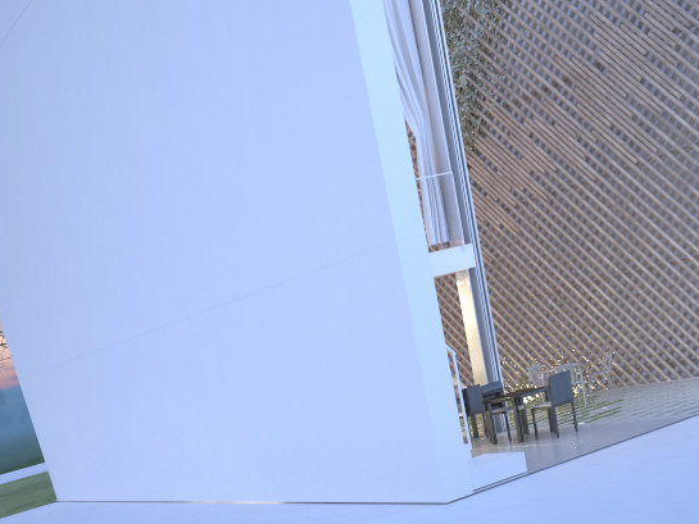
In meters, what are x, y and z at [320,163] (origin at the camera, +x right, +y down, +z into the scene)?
(-0.16, -0.49, 6.60)

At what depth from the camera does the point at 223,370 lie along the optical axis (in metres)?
8.07

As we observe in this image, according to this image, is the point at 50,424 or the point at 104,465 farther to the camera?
the point at 50,424

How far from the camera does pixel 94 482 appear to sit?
1112 cm

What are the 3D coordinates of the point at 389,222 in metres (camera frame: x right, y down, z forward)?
(0.21, -0.18, 6.13)

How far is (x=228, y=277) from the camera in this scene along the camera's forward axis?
7742mm

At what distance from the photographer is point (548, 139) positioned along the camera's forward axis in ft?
34.0

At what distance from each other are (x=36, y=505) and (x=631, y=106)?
7.56 metres

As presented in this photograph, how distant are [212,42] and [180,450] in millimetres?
3153

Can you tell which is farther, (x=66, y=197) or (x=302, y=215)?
(x=66, y=197)

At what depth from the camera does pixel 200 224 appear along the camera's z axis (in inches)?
313

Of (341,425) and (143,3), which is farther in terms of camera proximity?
(143,3)

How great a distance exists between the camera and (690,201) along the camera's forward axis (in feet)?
30.6

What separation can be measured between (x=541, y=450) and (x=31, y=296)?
20.1 ft

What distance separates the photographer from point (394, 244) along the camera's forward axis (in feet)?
20.1

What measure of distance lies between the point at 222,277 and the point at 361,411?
1677 mm

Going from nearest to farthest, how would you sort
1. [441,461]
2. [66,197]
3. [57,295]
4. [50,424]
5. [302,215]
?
[441,461], [302,215], [66,197], [57,295], [50,424]

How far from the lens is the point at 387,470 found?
6.48m

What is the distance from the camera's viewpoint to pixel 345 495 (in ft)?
22.8

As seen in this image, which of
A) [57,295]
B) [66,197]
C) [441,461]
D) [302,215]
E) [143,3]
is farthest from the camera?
[57,295]

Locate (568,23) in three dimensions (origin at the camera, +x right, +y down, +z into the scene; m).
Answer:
(1.75, -1.72, 10.20)

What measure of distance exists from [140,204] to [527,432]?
10.8 ft

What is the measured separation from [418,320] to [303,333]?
3.80 ft
